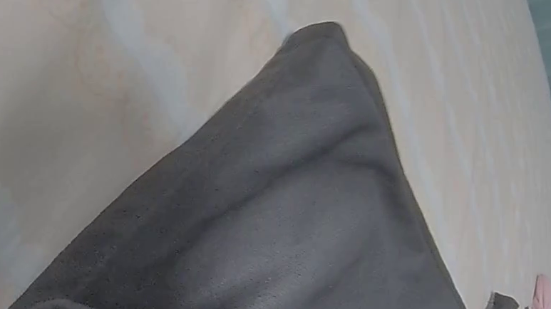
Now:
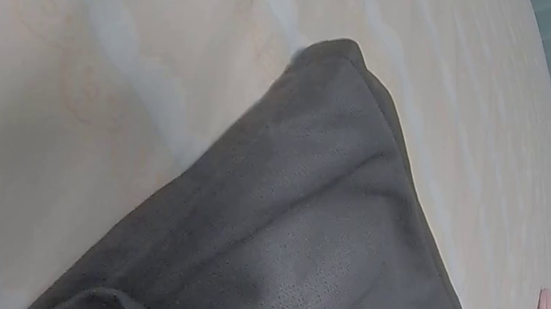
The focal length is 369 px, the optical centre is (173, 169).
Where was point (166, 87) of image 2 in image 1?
[169, 66]
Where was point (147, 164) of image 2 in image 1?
[152, 133]
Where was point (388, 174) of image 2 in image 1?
[374, 146]
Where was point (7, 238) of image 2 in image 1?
[29, 197]
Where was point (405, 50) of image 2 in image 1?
[392, 37]
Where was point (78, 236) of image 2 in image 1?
[91, 195]
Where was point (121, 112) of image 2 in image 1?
[129, 87]
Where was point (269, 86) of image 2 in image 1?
[262, 66]
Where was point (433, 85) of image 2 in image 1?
[421, 70]
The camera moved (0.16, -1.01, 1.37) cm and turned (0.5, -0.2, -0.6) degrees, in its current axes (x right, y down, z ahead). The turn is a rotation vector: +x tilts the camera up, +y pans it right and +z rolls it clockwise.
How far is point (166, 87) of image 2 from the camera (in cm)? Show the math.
In image 1: (169, 66)
Lens distortion: small
With the camera's turn undone = (169, 66) rotated by (-0.5, 0.2, 0.6) degrees = (171, 69)
Shift in y = 69 - 87 = -18 px
Pixels from centre = 69 - 169 = -100 px
Depth = (focal length * move down - pixels from centre * move ahead) / shift = (369 * (-1.01) - (-100) * 1.37) / (-18) = (-372.69 - (-137)) / (-18) = -235.69 / (-18) = 13.1 cm
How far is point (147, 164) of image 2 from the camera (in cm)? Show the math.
In image 1: (152, 133)
Lens distortion: small
With the camera's turn undone = (152, 133) rotated by (-0.5, 0.2, 0.6) degrees = (154, 136)
Shift in y = 136 - 164 = -28 px
Pixels from centre = 136 - 169 = -33 px
Depth = (focal length * move down - pixels from centre * move ahead) / shift = (369 * (-1.01) - (-33) * 1.37) / (-28) = (-372.69 - (-45.21)) / (-28) = -327.48 / (-28) = 11.7 cm
